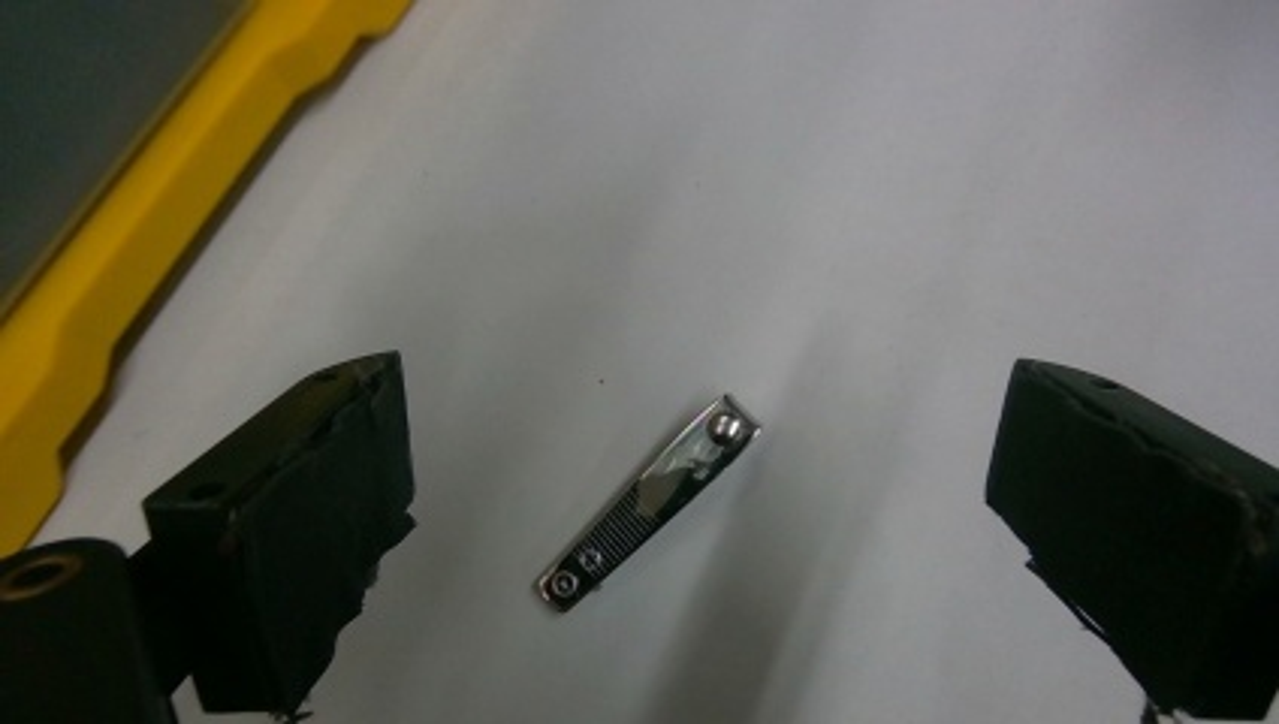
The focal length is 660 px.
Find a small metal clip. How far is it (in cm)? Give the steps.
Position in the image: (722, 429)
Edges: (551, 601), (741, 412)
Size in pixels = √((741 − 551)² + (601 − 412)²) = 268 px
Physical size ≈ 5.7 cm
Depth = focal length × physical size / size in pixels = 660 × 5.7 / 268 = 14.0 cm
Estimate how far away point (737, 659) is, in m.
0.136
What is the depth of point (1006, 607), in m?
0.138
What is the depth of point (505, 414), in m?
0.152
